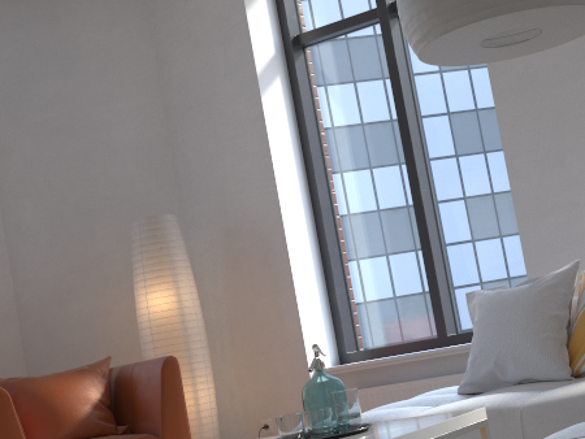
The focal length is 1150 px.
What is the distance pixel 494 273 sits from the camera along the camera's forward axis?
611 centimetres

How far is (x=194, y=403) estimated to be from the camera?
19.5 feet

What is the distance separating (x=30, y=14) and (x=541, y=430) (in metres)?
4.18

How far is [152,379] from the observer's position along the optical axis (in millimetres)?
5305

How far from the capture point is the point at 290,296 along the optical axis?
20.4 feet

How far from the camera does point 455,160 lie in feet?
20.5

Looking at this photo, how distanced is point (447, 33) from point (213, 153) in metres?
3.50

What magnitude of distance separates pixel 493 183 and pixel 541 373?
208 centimetres

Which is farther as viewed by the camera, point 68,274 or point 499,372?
point 68,274

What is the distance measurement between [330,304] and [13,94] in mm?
2125

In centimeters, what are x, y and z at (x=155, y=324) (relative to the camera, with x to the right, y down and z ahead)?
(-71, 54, 597)

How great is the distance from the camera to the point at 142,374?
17.8 ft

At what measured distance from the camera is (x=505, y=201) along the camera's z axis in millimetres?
6084

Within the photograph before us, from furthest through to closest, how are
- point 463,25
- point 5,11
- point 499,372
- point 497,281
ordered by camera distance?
point 5,11
point 497,281
point 499,372
point 463,25

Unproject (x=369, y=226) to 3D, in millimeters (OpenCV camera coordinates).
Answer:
(437, 42, 6505)

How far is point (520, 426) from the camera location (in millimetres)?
3616

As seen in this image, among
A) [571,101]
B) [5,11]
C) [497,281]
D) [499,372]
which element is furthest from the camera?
[5,11]

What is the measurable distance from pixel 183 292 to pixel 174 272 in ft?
0.39

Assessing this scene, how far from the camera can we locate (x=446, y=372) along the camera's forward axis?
19.4 ft

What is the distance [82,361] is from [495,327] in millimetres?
2794

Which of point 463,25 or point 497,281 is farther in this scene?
point 497,281

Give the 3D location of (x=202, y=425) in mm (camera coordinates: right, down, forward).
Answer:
(-467, 1067, 5934)

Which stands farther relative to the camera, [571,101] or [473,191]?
[473,191]
